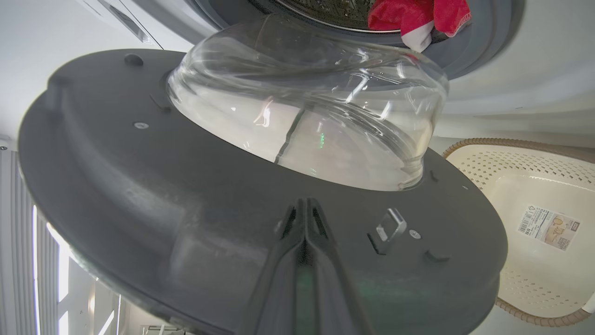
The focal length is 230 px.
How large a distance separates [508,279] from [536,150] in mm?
223

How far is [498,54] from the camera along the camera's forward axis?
0.21m

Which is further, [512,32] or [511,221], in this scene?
[511,221]

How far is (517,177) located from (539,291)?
21.5 cm

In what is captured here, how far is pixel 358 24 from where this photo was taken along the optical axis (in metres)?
0.39

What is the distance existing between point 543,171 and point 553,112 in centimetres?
22.9

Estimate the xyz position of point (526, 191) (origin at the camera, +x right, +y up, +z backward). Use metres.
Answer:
(0.446, -0.051, -0.430)

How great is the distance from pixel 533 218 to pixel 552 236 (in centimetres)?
4.1

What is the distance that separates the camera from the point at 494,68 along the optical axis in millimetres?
244

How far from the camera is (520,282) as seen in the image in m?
0.37

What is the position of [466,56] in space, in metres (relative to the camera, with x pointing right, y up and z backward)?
(0.193, 0.125, -0.256)

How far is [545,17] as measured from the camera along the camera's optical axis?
15.1cm

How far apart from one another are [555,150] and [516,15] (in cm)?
26.6

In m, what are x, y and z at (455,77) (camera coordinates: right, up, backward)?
(0.207, 0.117, -0.296)

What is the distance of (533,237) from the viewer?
40.0cm

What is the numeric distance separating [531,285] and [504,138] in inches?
9.99

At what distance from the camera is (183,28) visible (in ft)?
0.97

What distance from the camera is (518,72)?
0.23m

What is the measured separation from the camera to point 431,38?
1.021 feet
